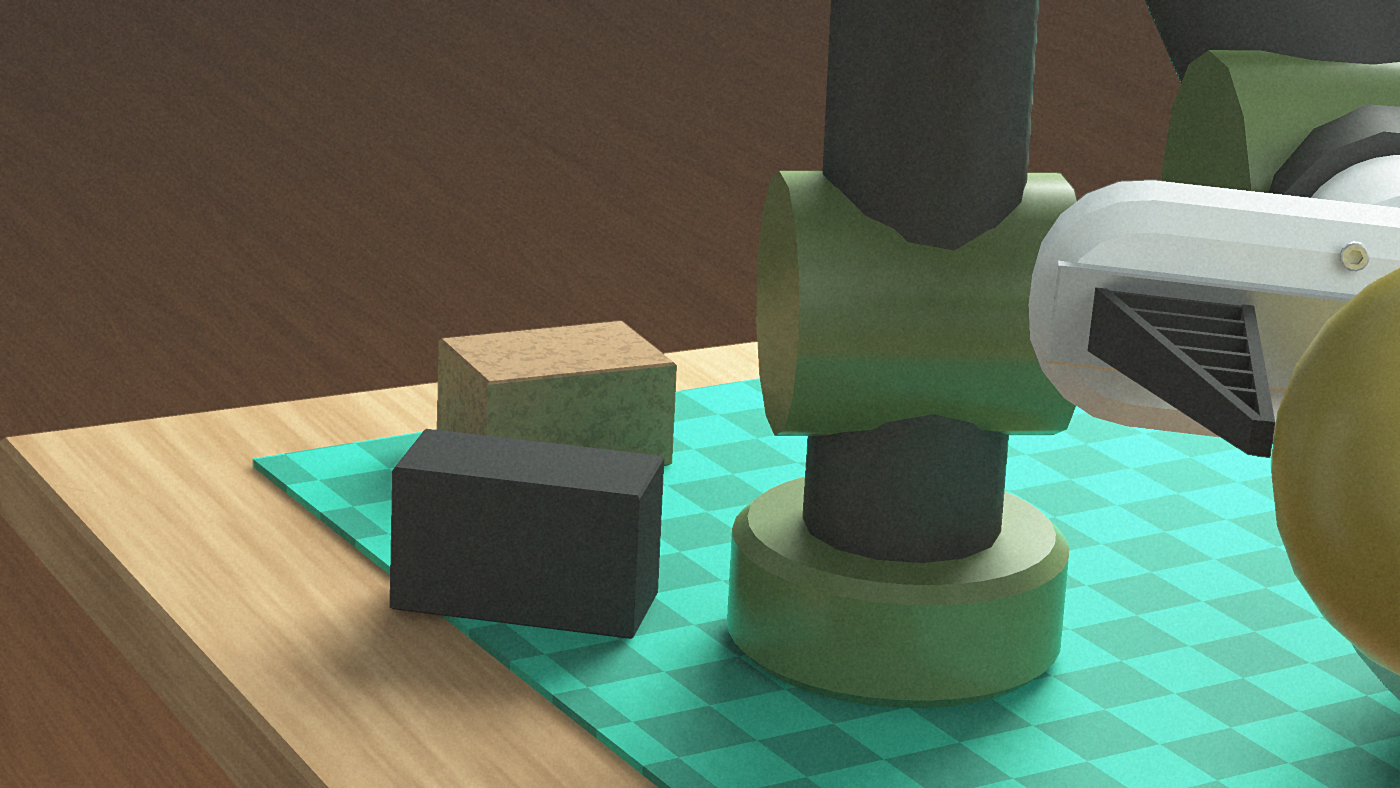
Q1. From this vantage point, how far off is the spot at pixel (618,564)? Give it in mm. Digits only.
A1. 963

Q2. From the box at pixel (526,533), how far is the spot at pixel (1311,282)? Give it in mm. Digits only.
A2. 388

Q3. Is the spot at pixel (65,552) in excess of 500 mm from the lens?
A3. Yes.

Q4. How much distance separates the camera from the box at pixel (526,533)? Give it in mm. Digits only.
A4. 965

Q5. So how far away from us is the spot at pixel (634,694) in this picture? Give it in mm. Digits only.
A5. 936

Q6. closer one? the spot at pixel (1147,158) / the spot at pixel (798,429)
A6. spot at pixel (798,429)

